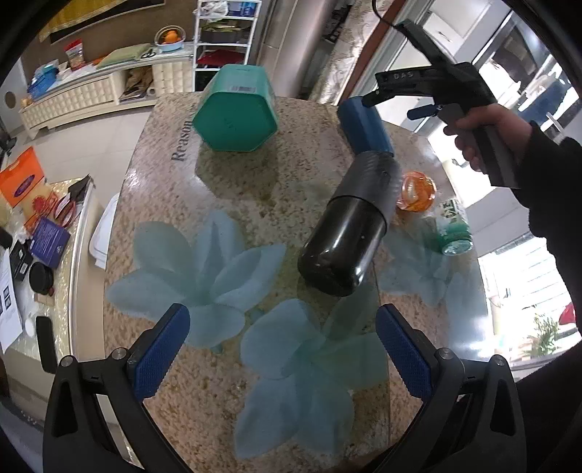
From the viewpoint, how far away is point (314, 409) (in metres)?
0.193

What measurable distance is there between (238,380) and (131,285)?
0.488ft

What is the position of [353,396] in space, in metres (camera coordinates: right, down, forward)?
(0.079, 0.180, 0.207)

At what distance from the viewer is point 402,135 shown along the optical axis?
1.436ft

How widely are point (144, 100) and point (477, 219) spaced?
198.4 centimetres

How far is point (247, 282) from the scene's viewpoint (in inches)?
9.04

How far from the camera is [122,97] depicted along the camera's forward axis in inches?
40.79

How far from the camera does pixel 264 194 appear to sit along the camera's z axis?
0.903 feet

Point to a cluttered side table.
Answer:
(40, 233)

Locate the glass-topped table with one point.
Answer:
[233, 189]

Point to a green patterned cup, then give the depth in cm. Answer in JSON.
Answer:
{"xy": [455, 229], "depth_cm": 28.7}

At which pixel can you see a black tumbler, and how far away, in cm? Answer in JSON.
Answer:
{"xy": [351, 227], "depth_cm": 20.6}

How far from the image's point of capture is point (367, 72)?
1028 mm

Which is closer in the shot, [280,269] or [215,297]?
[215,297]

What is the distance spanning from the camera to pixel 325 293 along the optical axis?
24.7 cm

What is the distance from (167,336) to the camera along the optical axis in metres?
0.085

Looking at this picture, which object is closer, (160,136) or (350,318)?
(350,318)

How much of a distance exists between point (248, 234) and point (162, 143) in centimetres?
19.2

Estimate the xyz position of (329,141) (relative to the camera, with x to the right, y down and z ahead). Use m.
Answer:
(0.072, -0.170, 0.347)

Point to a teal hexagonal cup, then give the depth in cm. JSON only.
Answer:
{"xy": [235, 109], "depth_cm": 22.1}

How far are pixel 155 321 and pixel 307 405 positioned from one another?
0.184 meters

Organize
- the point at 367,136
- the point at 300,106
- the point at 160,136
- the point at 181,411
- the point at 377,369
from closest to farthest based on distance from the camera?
the point at 181,411 < the point at 377,369 < the point at 160,136 < the point at 367,136 < the point at 300,106
